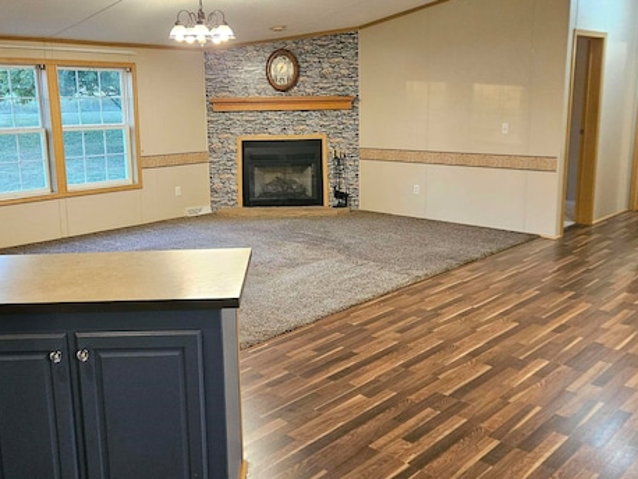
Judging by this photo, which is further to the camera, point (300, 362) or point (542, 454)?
point (300, 362)

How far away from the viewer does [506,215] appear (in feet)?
22.4

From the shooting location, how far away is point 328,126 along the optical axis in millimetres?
8188

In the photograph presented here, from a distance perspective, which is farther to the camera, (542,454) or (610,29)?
(610,29)

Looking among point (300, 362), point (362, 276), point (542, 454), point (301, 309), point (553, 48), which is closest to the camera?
point (542, 454)

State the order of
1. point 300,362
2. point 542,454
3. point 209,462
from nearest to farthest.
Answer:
1. point 209,462
2. point 542,454
3. point 300,362

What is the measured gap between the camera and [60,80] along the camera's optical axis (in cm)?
679

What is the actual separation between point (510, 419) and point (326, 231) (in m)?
4.27

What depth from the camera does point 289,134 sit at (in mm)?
8217

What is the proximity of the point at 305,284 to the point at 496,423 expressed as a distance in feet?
7.61

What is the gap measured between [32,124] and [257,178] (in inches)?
117

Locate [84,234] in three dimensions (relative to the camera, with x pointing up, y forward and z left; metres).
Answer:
(0.06, 7.09, 2.82)

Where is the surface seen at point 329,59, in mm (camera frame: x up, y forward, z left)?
(2440, 8025, -137)

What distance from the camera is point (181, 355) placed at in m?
1.89

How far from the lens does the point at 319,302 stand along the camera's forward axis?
448 cm

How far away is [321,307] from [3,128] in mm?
4343

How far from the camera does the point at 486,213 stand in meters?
6.99

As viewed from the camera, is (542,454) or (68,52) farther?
(68,52)

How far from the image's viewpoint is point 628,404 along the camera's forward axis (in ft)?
9.95

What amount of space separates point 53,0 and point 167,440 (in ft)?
14.0

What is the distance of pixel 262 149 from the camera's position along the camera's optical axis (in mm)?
8280

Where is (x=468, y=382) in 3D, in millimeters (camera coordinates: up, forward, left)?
(-759, 3257, -795)

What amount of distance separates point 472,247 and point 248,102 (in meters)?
3.78
